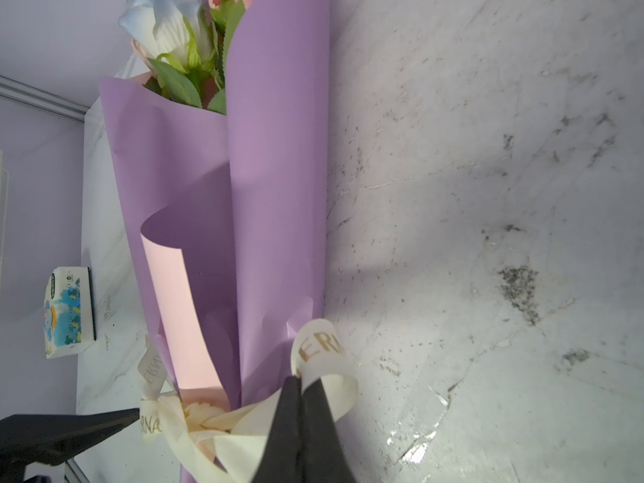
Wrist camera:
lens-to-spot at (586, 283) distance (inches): 5.2
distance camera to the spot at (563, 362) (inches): 5.4
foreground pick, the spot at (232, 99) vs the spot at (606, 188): spot at (606, 188)
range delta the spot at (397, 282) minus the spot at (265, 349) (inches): 0.9
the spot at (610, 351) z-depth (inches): 5.1
